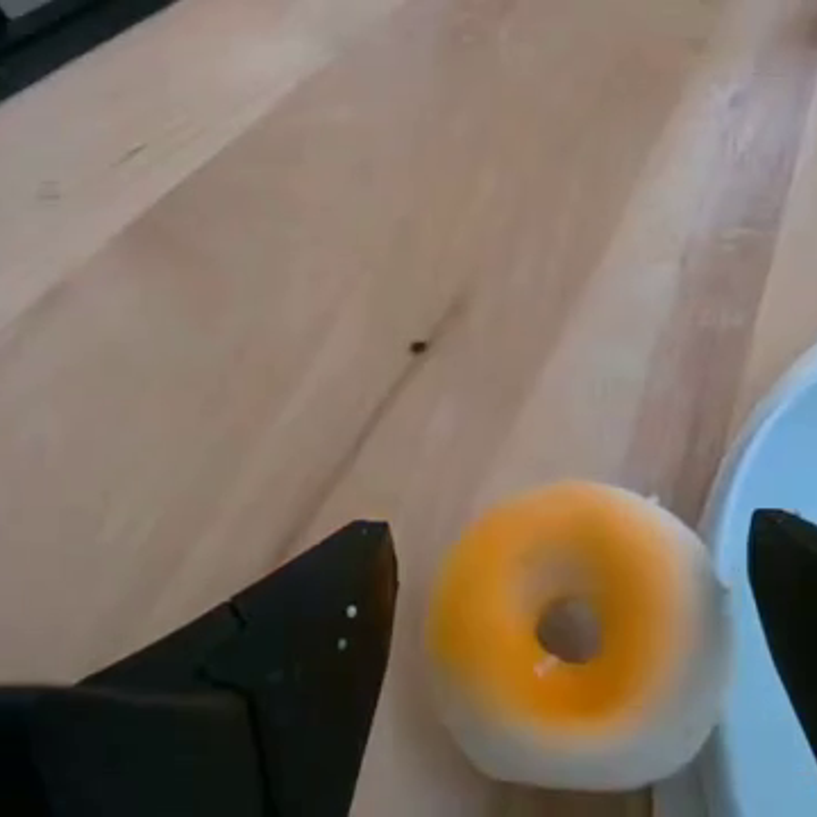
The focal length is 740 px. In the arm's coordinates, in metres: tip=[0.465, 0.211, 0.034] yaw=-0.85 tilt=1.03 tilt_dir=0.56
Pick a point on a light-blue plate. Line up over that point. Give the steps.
Light-blue plate: pixel (799, 455)
Spot straight below the gripper: (574, 537)
Error right in the image: about 0.055 m
Error up in the image: about 0.033 m
Image right, in the arm's axes = (cos(yaw), sin(yaw)) = (cos(-0.85), sin(-0.85)) = (0.660, -0.751)
Image up, in the arm's axes = (-sin(yaw), cos(yaw)) = (0.751, 0.660)
Move = error right * image right + error up * image up = 0.055 * (0.660, -0.751) + 0.033 * (0.751, 0.660) = (0.061, -0.020) m
Target = tip + move = (0.465, 0.211) + (0.061, -0.020) = (0.526, 0.191) m
Length of the move = sqrt(0.061^2 + (-0.020)^2) = 0.064 m
Lined up already (within 0.02 m)? 0.064 >= 0.02, so no
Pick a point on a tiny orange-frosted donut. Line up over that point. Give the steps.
Tiny orange-frosted donut: pixel (568, 632)
Spot straight below the gripper: (574, 537)
Error right in the image: about 0.001 m
Error up in the image: about -0.012 m
Image right, in the arm's axes = (cos(yaw), sin(yaw)) = (cos(-0.85), sin(-0.85)) = (0.660, -0.751)
Image up, in the arm's axes = (-sin(yaw), cos(yaw)) = (0.751, 0.660)
Move = error right * image right + error up * image up = 0.001 * (0.660, -0.751) + (-0.012) * (0.751, 0.660) = (-0.008, -0.009) m
Target = tip + move = (0.465, 0.211) + (-0.008, -0.009) = (0.457, 0.202) m
Length of the move = sqrt((-0.008)^2 + (-0.009)^2) = 0.012 m
Lined up already (within 0.02 m)? 0.012 < 0.02, so yes
